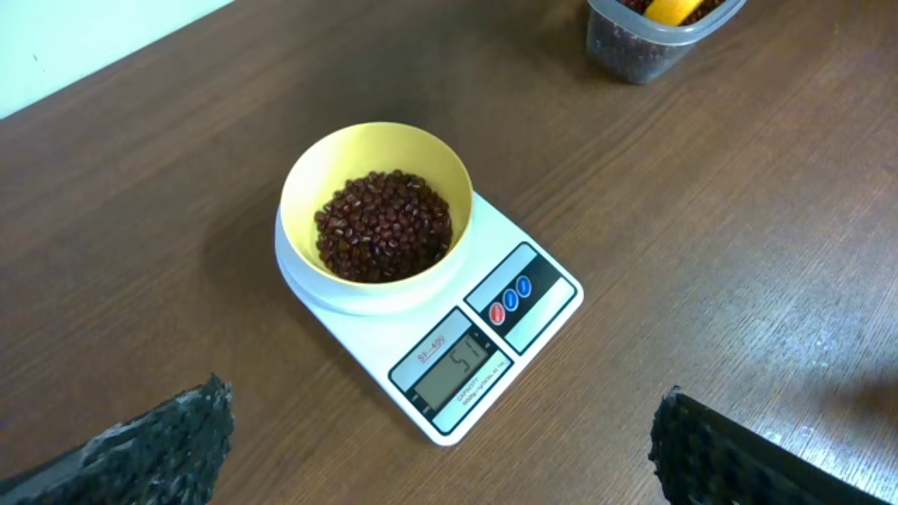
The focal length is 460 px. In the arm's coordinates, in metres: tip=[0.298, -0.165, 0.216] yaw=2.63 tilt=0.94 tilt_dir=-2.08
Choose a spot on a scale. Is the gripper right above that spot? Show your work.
Scale: at (446, 351)
Where the gripper would land: (448, 465)
Gap right in the picture ≈ -0.001 m
Gap up in the picture ≈ 0.069 m
Picture right, in the arm's axes = (cos(yaw), sin(yaw)) = (cos(2.63), sin(2.63)) = (-0.872, 0.490)
Picture up, in the arm's axes = (-sin(yaw), cos(yaw)) = (-0.490, -0.872)
Move = gap right * picture right + gap up * picture up = -0.001 * (-0.872, 0.490) + 0.069 * (-0.490, -0.872) = (-0.033, -0.061) m
Target = tip + move = (0.298, -0.165) + (-0.033, -0.061) = (0.265, -0.226) m
Length of the move = sqrt((-0.033)^2 + (-0.061)^2) = 0.069 m
Lined up (within 0.02 m)? 0.069 >= 0.02, so no
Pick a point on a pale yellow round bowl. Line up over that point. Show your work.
Pale yellow round bowl: at (372, 146)
Where the gripper would land: (448, 465)
Gap right in the picture ≈ -0.055 m
Gap up in the picture ≈ 0.200 m
Picture right, in the arm's axes = (cos(yaw), sin(yaw)) = (cos(2.63), sin(2.63)) = (-0.872, 0.490)
Picture up, in the arm's axes = (-sin(yaw), cos(yaw)) = (-0.490, -0.872)
Move = gap right * picture right + gap up * picture up = -0.055 * (-0.872, 0.490) + 0.200 * (-0.490, -0.872) = (-0.050, -0.201) m
Target = tip + move = (0.298, -0.165) + (-0.050, -0.201) = (0.248, -0.366) m
Length of the move = sqrt((-0.050)^2 + (-0.201)^2) = 0.207 m
Lined up before the move (within 0.02 m)? 0.207 >= 0.02, so no
